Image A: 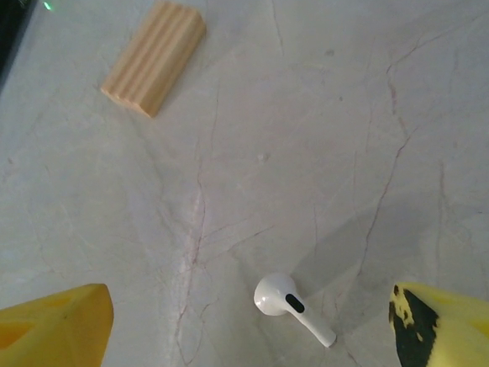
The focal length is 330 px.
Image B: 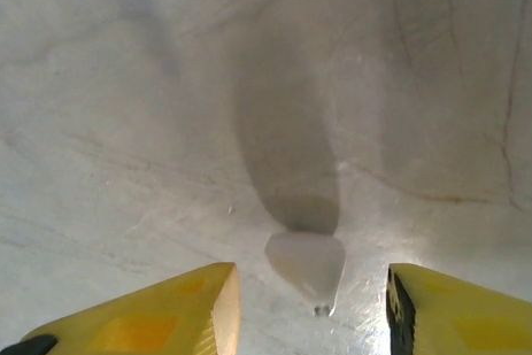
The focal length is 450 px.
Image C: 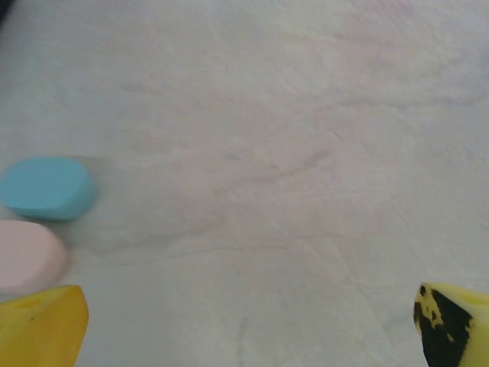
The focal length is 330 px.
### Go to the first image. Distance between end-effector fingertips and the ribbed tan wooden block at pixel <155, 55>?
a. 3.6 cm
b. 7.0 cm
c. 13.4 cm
c. 13.4 cm

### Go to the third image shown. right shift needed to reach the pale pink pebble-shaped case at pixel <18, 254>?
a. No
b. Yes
a. No

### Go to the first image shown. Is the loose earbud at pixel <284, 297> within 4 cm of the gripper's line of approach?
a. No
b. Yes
b. Yes

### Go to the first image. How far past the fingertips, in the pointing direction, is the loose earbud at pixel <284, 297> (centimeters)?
2.0 cm

